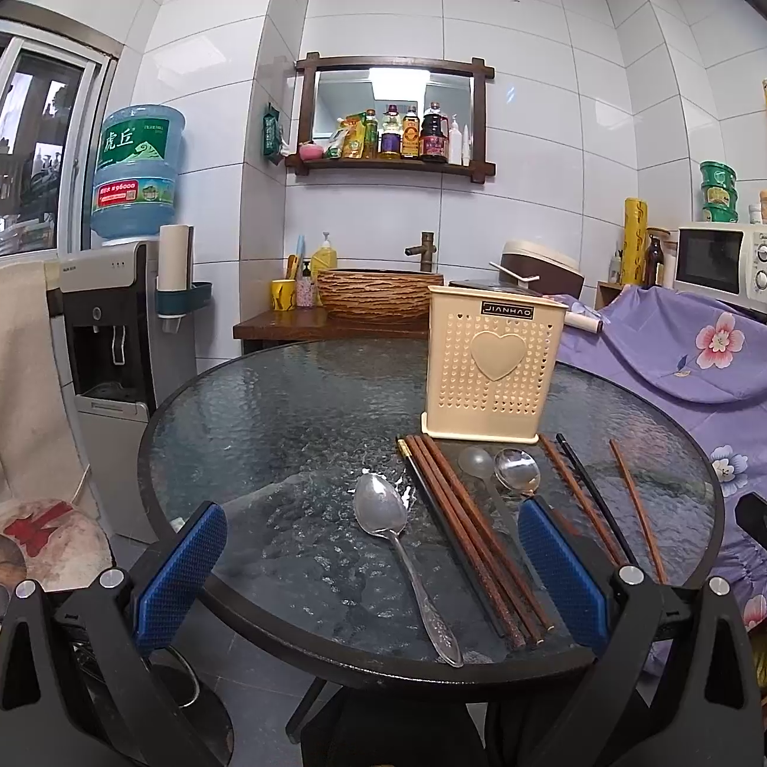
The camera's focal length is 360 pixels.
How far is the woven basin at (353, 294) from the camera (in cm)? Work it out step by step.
Physical size ≈ 14.3 cm
Opposite edges: (378, 323), (380, 270)
Apparent size = √((380 - 378)² + (323 - 270)²) = 53 px
Distance from the camera = focal length × physical size / apparent size = 360 × 14.3 / 53 = 97.1 cm
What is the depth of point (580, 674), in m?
0.13
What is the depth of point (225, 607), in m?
0.17
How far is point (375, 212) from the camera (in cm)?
123.3
